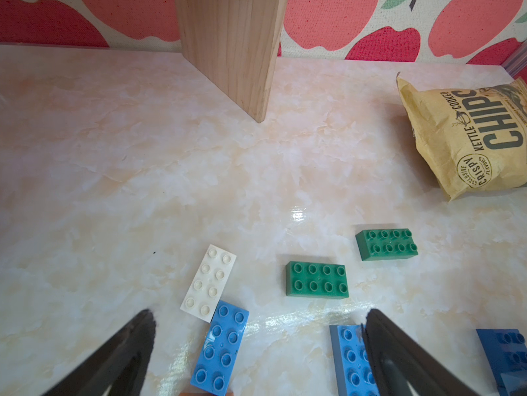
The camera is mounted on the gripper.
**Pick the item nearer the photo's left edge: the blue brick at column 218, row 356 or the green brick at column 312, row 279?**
the blue brick

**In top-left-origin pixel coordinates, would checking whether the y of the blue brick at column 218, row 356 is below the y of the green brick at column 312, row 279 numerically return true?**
no

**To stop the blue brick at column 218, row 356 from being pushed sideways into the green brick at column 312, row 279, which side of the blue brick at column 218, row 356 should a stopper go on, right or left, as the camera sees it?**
right

